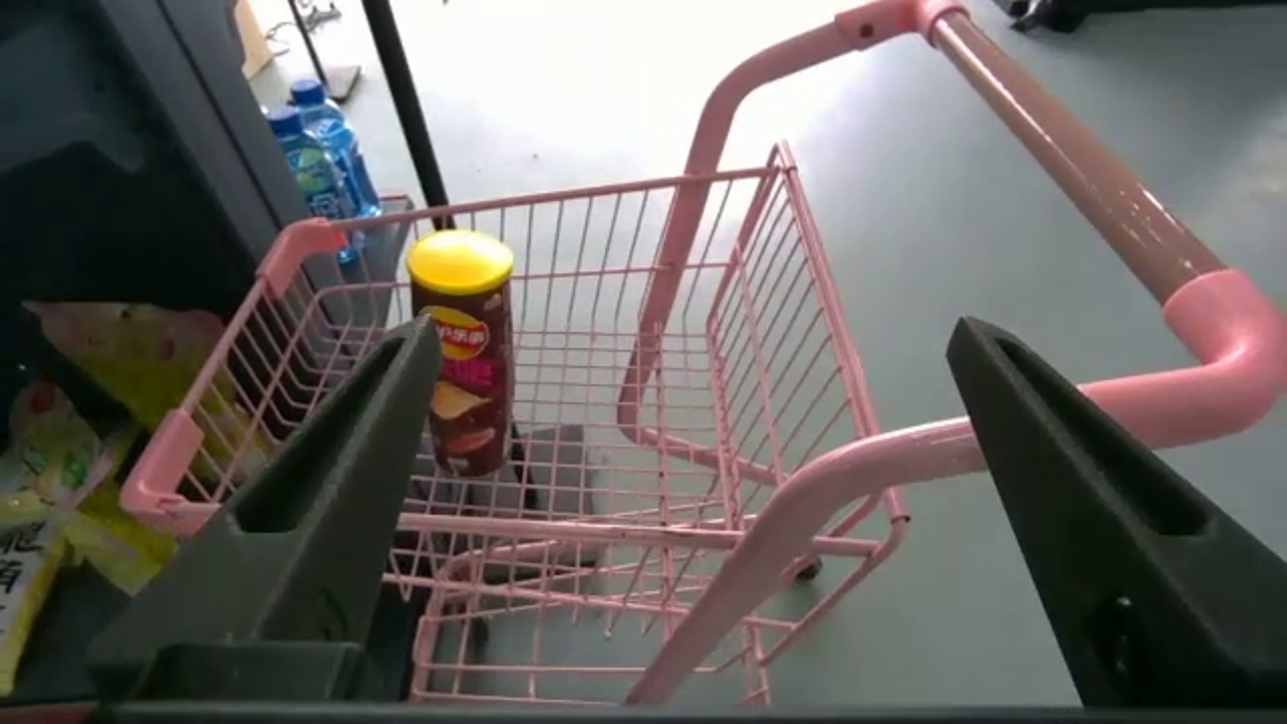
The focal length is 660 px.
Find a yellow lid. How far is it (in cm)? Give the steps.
Position in the image: (457, 260)
Endpoints: (407, 262), (513, 262)
Size in the image = 513 - 407 = 106 px
Actual size: about 6.1 cm
Depth = focal length * actual size / size in the image = 660 * 6.1 / 106 = 38.0 cm
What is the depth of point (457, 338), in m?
0.395
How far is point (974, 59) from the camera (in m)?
0.349
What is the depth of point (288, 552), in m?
0.073
